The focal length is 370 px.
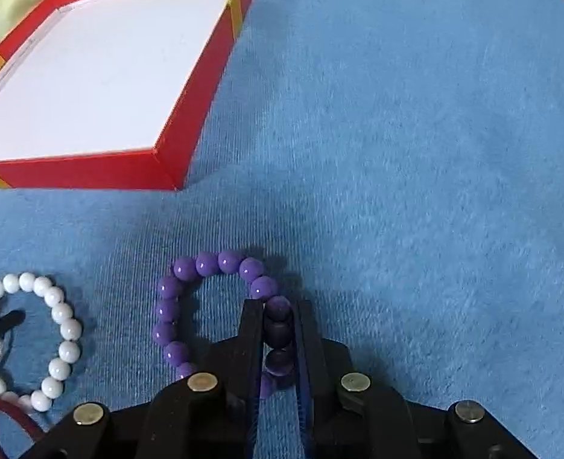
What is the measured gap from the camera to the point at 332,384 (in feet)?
0.25

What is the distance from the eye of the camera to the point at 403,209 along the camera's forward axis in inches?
5.93

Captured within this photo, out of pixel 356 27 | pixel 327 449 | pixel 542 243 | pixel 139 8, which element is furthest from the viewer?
pixel 139 8

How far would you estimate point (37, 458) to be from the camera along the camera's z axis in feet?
0.16

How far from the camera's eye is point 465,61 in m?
0.20

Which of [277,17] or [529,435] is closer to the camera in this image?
[529,435]

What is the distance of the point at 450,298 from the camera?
0.13 meters

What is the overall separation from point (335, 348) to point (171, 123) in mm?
117

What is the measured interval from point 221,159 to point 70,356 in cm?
11.5

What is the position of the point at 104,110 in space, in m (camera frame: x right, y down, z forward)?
(-0.112, -0.074, 0.205)

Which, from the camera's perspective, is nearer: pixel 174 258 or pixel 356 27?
pixel 174 258

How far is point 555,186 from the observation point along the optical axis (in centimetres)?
14.6

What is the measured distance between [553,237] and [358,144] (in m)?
0.10

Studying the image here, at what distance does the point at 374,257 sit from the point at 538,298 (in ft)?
0.24

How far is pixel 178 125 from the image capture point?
16.1 cm

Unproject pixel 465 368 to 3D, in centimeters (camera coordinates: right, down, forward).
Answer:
(6.6, 5.1, 11.6)

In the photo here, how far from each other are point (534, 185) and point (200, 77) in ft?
0.58

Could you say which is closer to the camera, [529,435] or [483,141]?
[529,435]

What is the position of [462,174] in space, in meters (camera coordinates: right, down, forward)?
(0.083, -0.024, 0.156)

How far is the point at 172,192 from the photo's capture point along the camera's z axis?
17.0cm

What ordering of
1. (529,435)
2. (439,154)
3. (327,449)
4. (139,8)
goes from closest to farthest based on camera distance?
(327,449), (529,435), (439,154), (139,8)

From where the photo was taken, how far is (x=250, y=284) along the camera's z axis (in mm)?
138

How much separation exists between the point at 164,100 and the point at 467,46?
0.20 m
